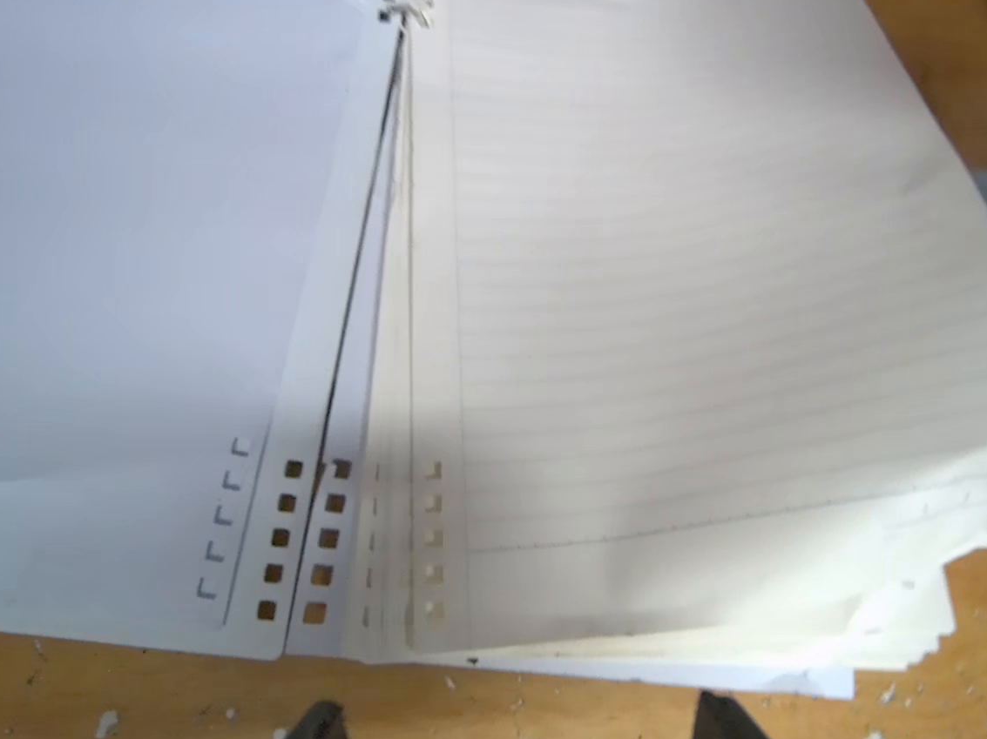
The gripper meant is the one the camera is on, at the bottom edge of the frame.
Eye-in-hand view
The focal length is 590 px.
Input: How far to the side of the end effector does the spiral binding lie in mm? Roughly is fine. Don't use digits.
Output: Left: forty-one millimetres.
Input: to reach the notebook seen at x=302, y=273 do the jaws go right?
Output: No.
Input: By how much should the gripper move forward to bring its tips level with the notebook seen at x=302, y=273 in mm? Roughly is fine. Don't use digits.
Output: One hundred thirty-one millimetres.
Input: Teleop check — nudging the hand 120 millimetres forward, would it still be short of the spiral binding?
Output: Yes.
